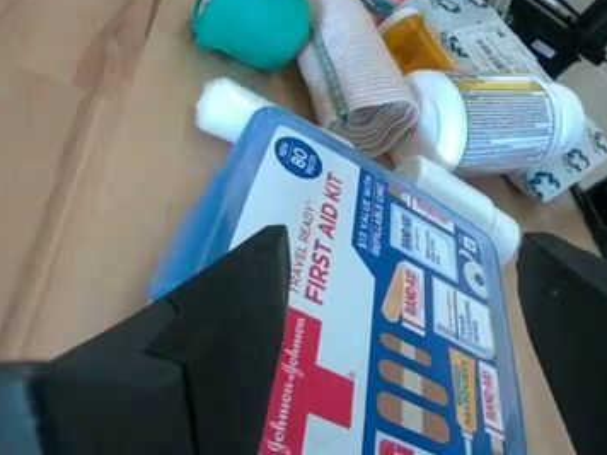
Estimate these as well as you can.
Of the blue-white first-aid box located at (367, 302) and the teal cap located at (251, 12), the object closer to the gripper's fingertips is the blue-white first-aid box.
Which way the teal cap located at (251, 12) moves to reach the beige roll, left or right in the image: right.
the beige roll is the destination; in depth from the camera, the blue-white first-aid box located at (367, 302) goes farther
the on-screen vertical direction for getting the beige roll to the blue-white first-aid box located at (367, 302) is down
